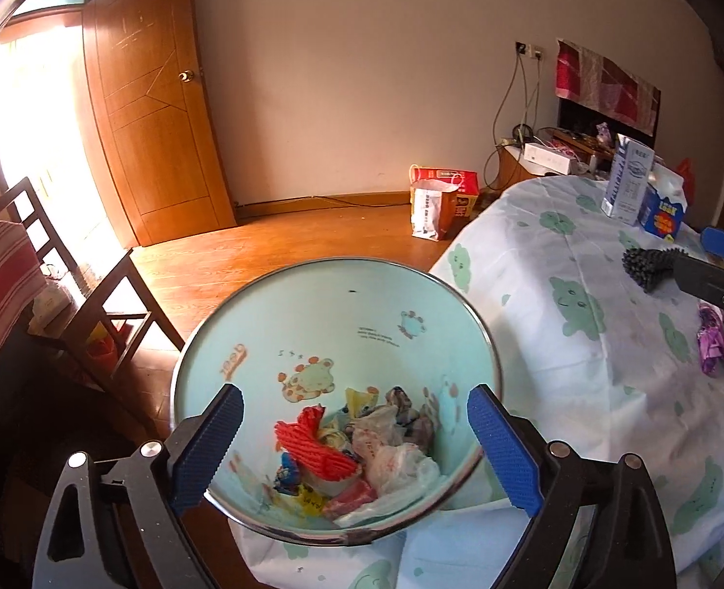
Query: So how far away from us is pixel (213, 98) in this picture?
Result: ~4.1 ft
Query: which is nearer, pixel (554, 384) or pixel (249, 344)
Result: pixel (554, 384)
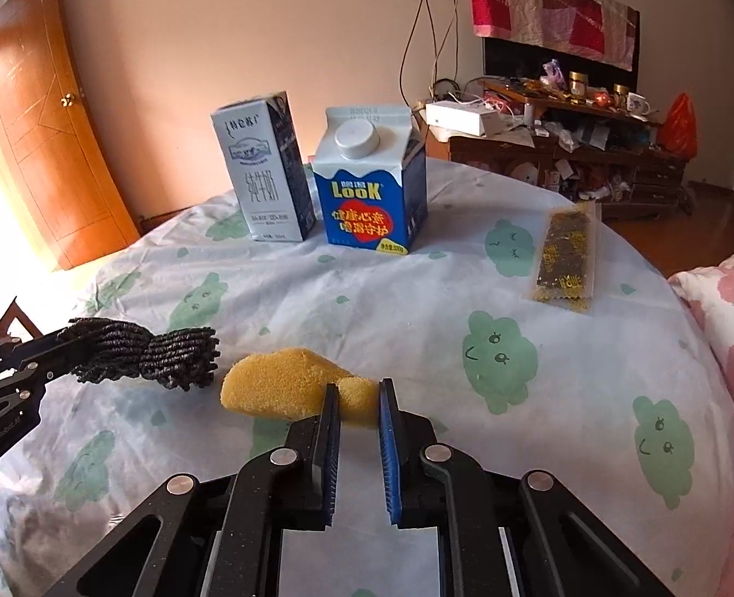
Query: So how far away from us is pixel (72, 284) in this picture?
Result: ~4.8 ft
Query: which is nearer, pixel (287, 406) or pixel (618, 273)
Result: pixel (287, 406)
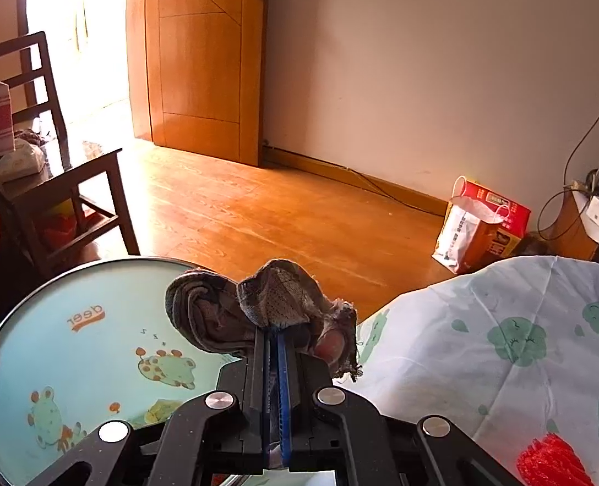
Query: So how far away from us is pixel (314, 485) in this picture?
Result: ~0.5 ft
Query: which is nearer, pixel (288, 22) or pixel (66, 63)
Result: pixel (288, 22)
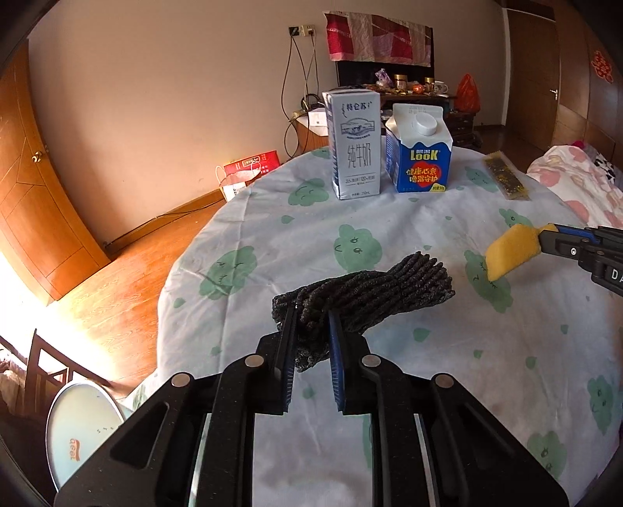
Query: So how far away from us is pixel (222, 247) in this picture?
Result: ~0.8 ft
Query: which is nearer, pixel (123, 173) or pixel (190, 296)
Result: pixel (190, 296)
